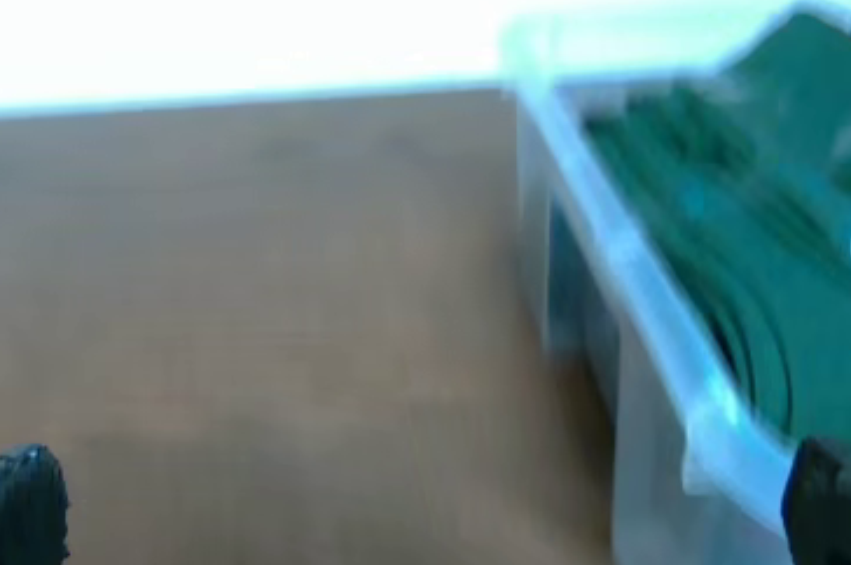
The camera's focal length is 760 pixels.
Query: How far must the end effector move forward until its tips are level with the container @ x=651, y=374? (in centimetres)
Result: 7.0 cm.
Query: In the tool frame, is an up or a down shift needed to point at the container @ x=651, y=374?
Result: Down.
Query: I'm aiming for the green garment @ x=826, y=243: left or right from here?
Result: Right.
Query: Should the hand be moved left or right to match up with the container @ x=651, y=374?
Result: Right.
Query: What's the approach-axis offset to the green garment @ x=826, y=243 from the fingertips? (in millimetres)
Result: 111 mm.
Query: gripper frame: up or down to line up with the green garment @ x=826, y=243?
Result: Down.
